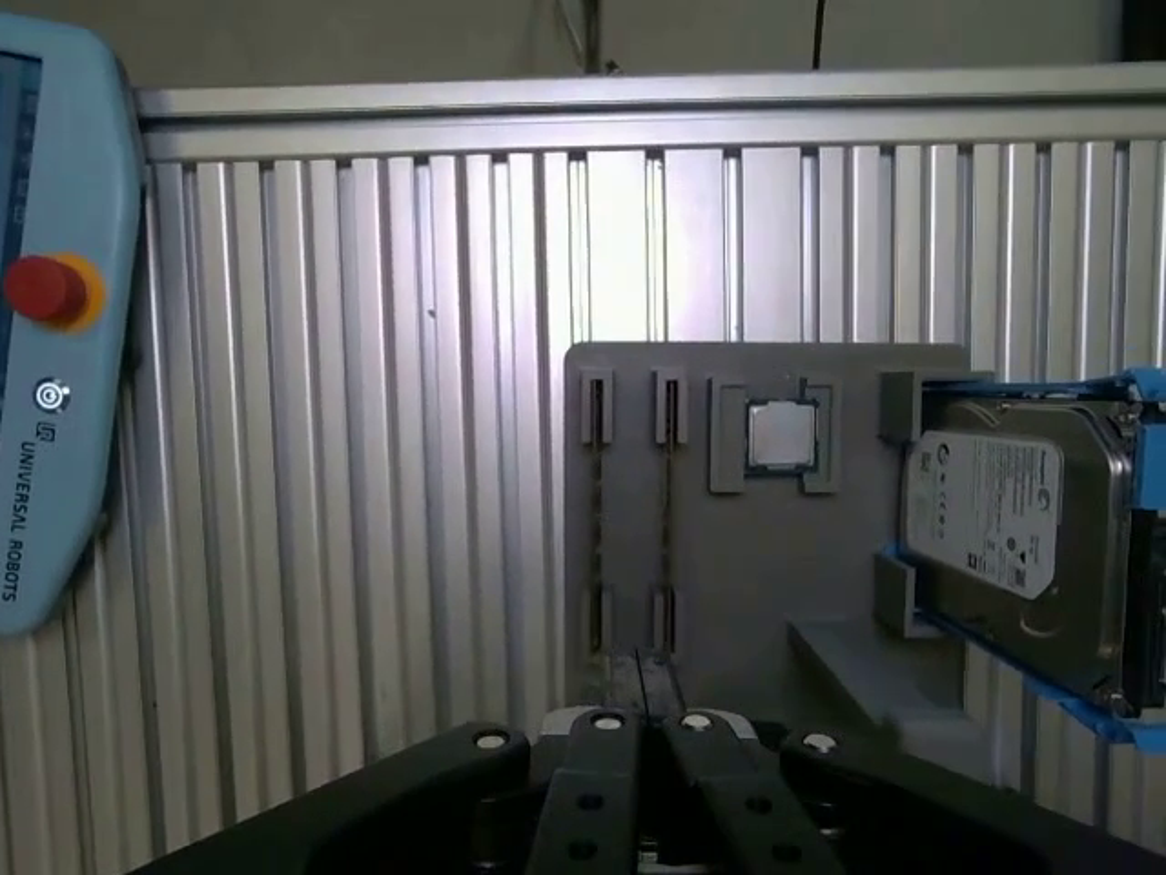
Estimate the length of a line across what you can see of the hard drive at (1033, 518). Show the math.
True span ≈ 10.5 cm
Opposite edges: (1033, 389), (1033, 673)
Span in the image = 673 - 389 = 284 px
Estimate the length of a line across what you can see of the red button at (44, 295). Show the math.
True span ≈ 2.9 cm
Opposite edges: (42, 322), (48, 258)
Span in the image = sqrt((48 - 42)^2 + (322 - 258)^2) = 64 px
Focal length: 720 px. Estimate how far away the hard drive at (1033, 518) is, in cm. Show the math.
Distance from the camera = focal length * true span / span in the image = 720 * 10.5 / 284 = 26.6 cm
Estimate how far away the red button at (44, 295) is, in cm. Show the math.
Distance from the camera = focal length * true span / span in the image = 720 * 2.9 / 64 = 32.6 cm
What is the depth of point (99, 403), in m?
0.346
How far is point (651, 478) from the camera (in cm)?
36.6
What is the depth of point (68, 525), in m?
0.350
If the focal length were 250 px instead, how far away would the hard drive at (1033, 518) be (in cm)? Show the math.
Distance from the camera = focal length * true span / span in the image = 250 * 10.5 / 284 = 9.2 cm
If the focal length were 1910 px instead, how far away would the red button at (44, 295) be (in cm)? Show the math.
Distance from the camera = focal length * true span / span in the image = 1910 * 2.9 / 64 = 86.5 cm
